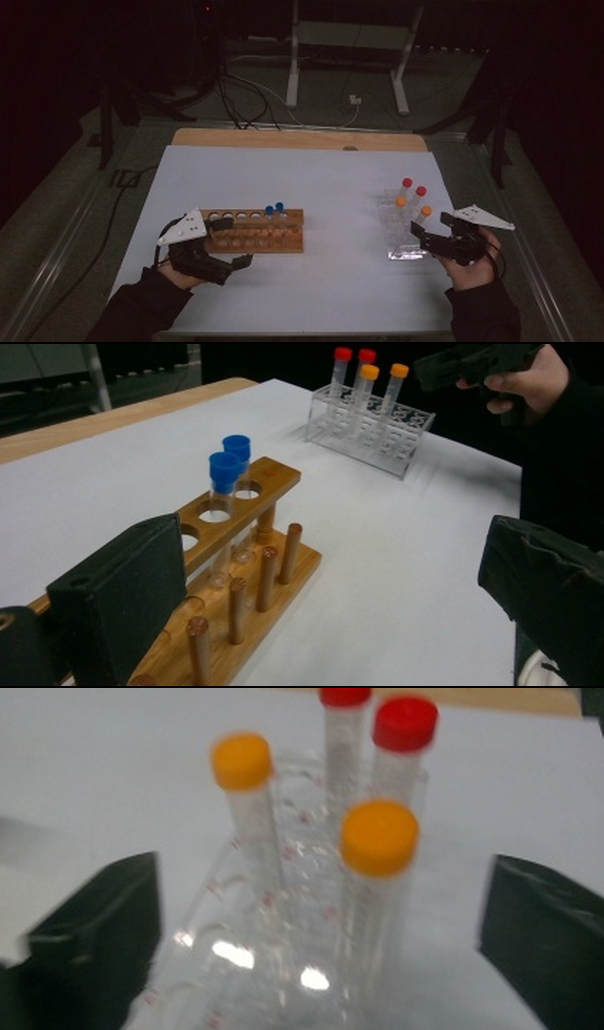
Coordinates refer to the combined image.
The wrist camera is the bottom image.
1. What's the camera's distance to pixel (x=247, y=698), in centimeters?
40 centimeters
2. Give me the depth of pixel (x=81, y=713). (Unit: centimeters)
40 centimeters
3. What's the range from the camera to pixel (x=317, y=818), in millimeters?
193 millimeters
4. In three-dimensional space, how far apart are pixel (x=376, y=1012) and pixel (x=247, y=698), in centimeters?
32 centimeters
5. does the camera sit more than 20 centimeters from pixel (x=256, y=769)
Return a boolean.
False
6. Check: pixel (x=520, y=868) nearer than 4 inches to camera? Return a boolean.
True
